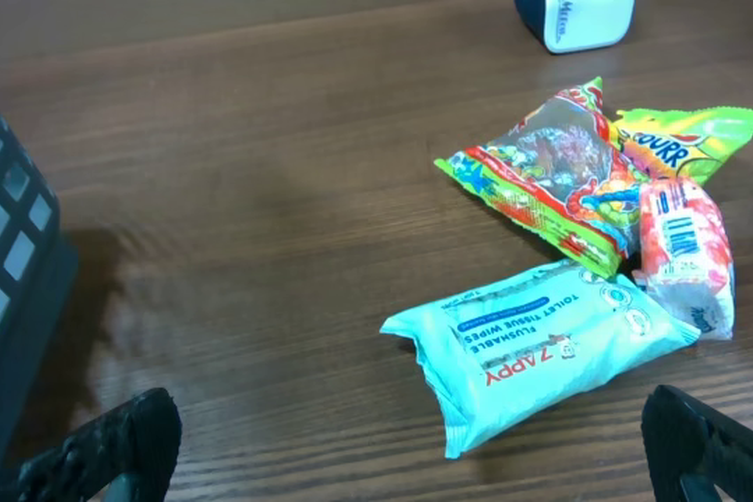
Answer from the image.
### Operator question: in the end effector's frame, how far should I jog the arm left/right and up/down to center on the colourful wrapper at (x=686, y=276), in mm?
Right by 129 millimetres, down by 31 millimetres.

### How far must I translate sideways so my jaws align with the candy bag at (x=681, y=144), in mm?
Right by 171 millimetres.

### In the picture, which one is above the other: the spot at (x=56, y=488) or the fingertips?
The fingertips.

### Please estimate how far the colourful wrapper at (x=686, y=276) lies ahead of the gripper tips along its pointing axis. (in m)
Around 0.114 metres.

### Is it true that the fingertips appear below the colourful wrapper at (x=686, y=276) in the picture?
Yes.

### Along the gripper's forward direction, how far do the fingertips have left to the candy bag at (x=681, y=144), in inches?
Around 8.5 inches.

